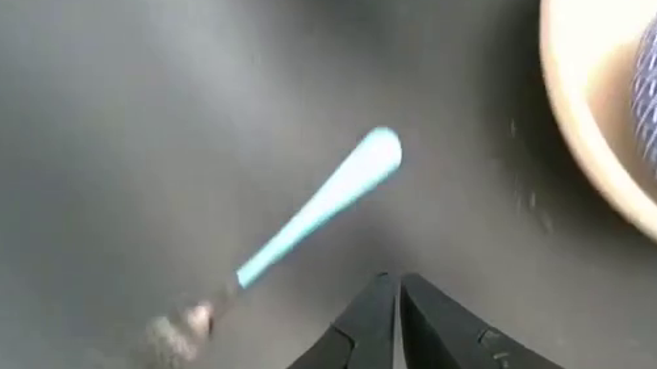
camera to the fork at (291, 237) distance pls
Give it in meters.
0.191 metres
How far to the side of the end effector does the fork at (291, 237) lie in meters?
0.041 metres to the left
